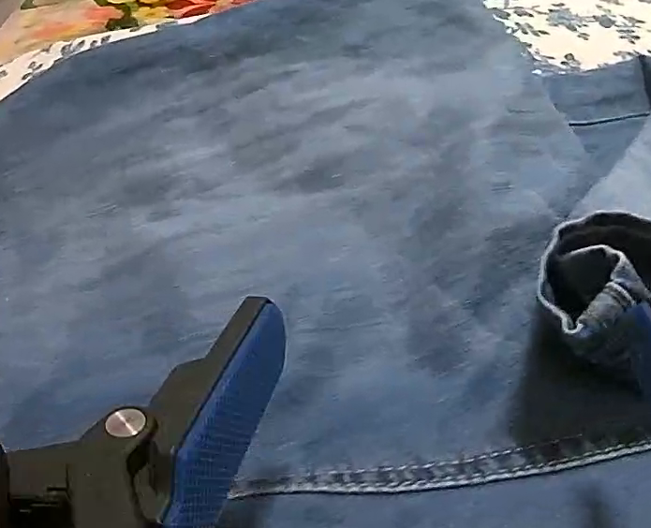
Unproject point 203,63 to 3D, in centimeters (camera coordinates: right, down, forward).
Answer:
(-5.3, -8.0, 22.8)

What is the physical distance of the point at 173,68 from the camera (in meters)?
0.229

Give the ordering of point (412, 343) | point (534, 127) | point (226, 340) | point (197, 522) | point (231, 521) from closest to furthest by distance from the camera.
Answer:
point (197, 522) → point (226, 340) → point (231, 521) → point (412, 343) → point (534, 127)

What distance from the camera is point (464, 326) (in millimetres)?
173

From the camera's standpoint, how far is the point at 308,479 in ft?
0.458

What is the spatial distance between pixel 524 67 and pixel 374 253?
0.099 metres

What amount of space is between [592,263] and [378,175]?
87 millimetres

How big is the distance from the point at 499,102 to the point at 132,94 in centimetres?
15.0

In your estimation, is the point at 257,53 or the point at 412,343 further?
the point at 257,53

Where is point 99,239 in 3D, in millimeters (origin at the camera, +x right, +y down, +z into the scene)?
(-89, -7, 217)

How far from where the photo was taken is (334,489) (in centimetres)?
13.7

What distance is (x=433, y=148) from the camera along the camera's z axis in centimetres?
20.4

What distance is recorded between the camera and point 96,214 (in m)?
0.223

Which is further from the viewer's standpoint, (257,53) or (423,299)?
(257,53)

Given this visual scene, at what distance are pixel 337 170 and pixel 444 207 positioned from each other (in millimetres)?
43

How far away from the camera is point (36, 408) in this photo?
0.177 metres

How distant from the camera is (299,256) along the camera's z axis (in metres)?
0.198

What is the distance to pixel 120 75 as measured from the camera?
0.230 meters

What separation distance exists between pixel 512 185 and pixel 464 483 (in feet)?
0.335

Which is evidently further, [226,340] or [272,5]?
[272,5]

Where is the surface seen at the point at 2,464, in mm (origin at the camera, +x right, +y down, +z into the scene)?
(-51, 32, 76)

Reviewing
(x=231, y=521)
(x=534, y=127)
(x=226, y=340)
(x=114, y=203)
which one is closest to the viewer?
(x=226, y=340)
